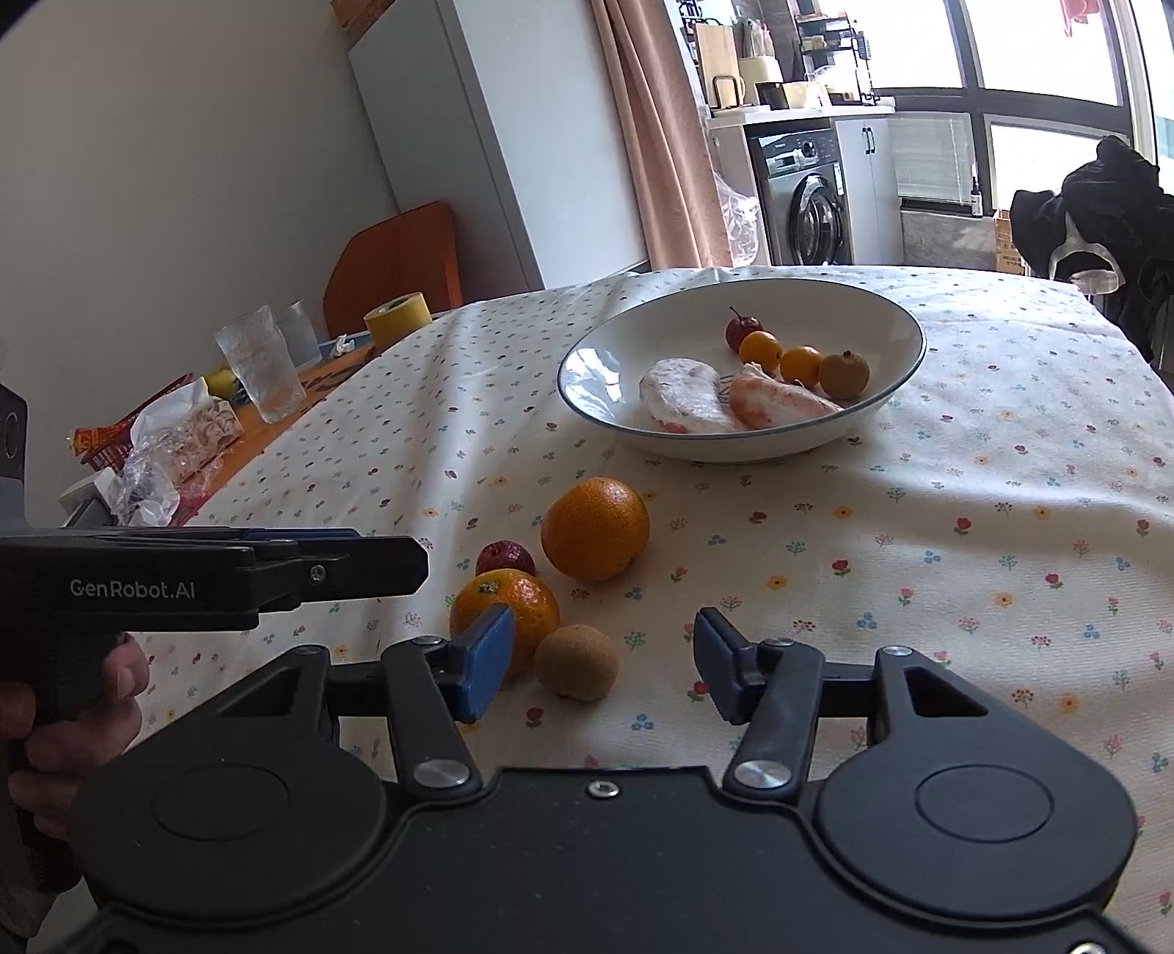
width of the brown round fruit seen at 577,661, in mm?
Roughly 27 millimetres.
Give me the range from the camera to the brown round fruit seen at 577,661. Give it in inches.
Estimated at 6.6 inches.
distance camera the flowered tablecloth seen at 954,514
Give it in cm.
I'd say 18.5 centimetres.
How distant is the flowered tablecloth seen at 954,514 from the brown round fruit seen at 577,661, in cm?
About 15.6 centimetres, straight-line.
